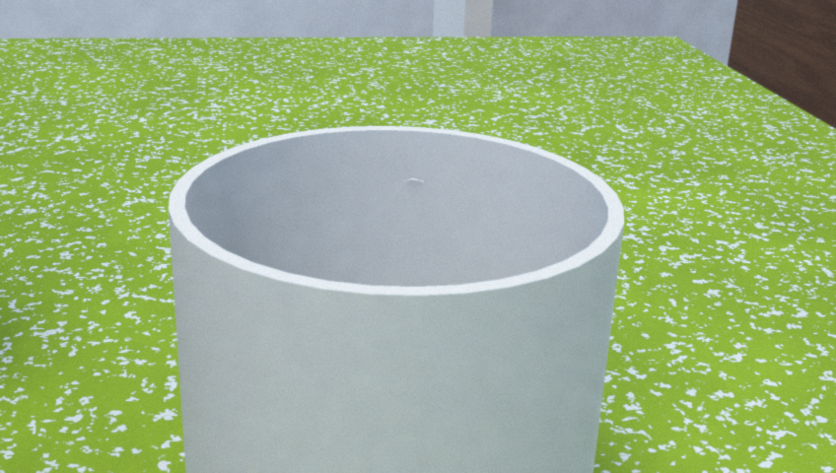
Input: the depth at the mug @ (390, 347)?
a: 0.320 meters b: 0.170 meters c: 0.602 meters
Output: b
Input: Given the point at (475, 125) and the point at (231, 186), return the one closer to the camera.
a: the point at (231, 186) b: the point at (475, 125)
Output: a
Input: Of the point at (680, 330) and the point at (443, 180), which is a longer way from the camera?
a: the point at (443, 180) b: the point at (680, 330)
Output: b
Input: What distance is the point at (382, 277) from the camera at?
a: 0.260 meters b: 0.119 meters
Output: a
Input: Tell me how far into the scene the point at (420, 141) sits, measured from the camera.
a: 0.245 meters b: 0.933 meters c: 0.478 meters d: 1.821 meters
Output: a
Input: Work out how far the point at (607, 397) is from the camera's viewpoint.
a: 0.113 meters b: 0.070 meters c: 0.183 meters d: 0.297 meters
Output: d
